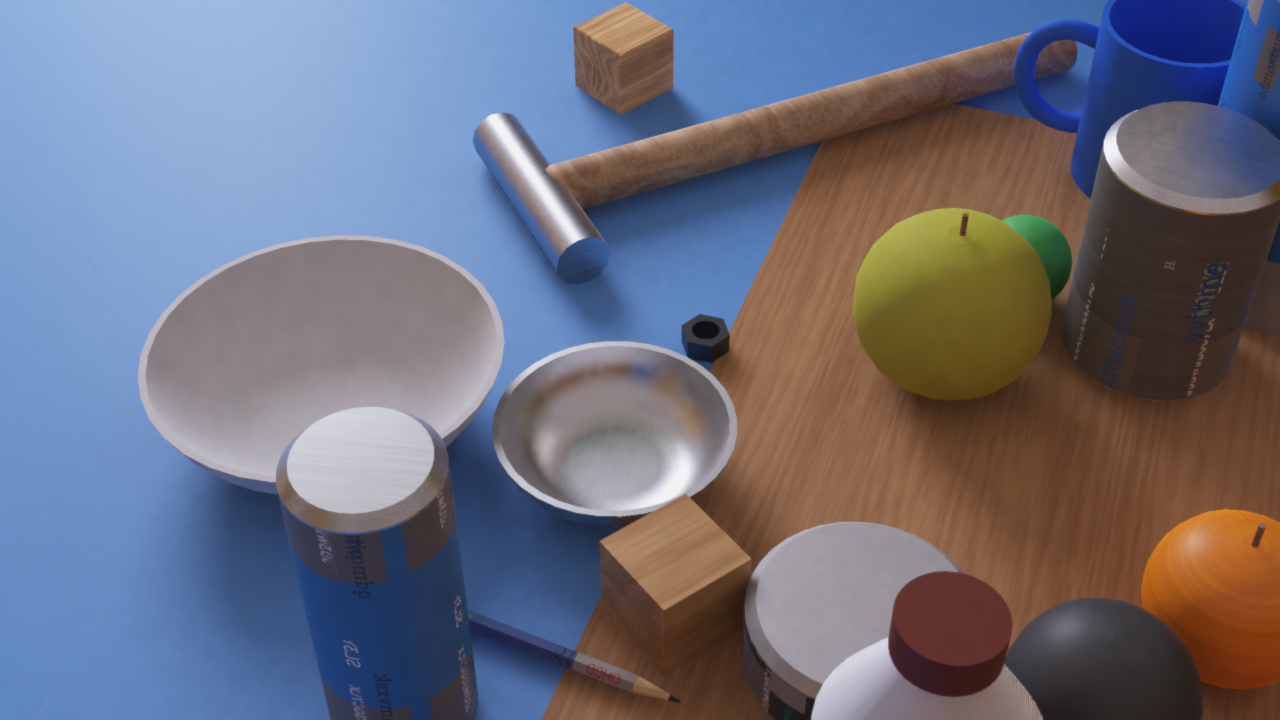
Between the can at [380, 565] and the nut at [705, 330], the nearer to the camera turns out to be the can.
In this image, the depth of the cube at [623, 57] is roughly 84.7cm.
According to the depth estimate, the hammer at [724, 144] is 81.7cm from the camera.
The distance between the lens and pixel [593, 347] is 69.8cm.
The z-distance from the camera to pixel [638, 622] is 60.5cm.
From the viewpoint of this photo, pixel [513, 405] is 68.0cm away.
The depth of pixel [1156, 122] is 67.3cm.
